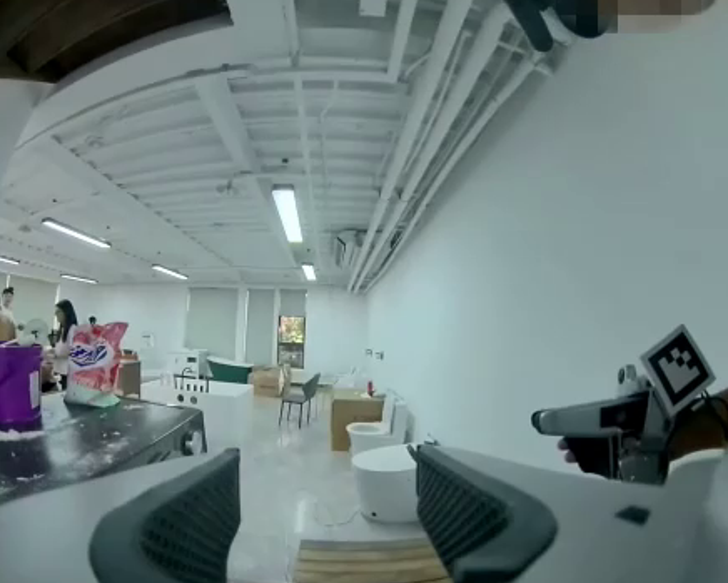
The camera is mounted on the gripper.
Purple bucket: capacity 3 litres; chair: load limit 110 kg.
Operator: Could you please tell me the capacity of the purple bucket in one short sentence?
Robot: The purple bucket has a capacity of 3 litres.
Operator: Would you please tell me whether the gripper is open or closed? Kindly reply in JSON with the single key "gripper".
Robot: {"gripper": "open"}
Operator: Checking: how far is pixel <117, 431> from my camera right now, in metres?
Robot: ~0.32 meters
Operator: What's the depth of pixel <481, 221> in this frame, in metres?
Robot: ~1.50 meters
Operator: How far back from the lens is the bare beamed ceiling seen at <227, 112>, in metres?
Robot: ~1.31 meters
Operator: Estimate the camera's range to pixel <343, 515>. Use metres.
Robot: ~1.42 meters
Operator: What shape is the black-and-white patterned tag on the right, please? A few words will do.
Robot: Square
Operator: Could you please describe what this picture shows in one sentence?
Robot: A gripper's two dark jaws reach into a large white room with exposed ceiling beams, a black countertop holding a purple bucket and a pink bag, bathroom fixtures, a chair and a few people in the background.
